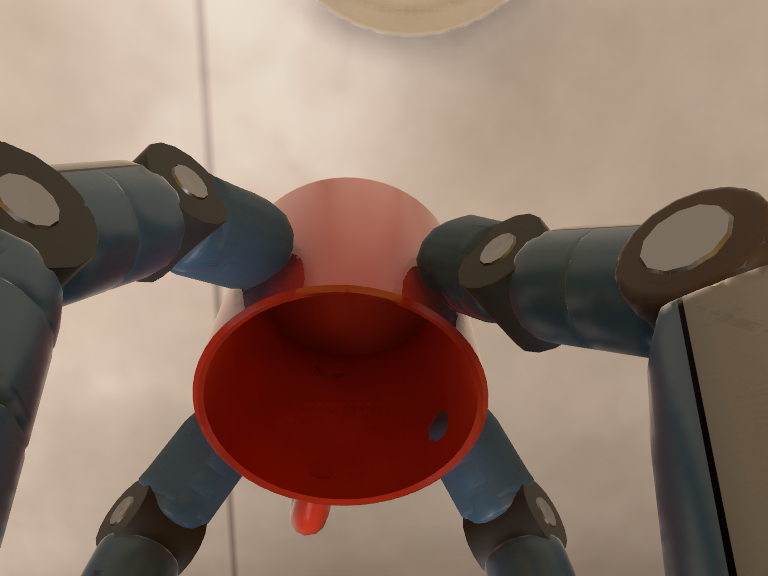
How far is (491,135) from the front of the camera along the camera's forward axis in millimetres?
481

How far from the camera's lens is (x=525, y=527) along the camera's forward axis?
0.17 metres

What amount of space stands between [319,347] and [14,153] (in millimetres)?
140

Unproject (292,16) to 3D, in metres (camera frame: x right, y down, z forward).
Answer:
(-0.061, -0.180, 0.440)

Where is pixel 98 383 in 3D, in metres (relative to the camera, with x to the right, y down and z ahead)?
(-0.256, 0.086, 0.595)

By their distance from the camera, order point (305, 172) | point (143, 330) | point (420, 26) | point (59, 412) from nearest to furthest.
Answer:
point (420, 26)
point (305, 172)
point (143, 330)
point (59, 412)

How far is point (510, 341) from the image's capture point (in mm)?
574

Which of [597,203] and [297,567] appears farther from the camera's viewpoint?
[297,567]

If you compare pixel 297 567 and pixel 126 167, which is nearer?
pixel 126 167

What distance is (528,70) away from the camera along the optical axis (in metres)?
0.46

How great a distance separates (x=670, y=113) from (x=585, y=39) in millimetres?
85

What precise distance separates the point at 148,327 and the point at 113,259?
0.49 metres

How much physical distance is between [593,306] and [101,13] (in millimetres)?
441

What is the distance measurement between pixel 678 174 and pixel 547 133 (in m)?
0.11

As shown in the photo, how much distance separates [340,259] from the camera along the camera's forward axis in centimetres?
14.9

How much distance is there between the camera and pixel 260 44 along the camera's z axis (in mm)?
449

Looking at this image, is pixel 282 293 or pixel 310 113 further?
pixel 310 113

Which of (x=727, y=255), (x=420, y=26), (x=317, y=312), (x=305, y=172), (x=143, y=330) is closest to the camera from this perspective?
(x=727, y=255)

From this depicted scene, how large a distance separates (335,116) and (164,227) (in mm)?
377

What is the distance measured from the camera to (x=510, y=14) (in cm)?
44.0

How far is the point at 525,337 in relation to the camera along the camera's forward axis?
12.8 centimetres

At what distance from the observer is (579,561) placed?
2.374 feet

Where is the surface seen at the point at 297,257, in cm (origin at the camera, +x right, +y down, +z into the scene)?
(-2.0, -0.7, 15.3)
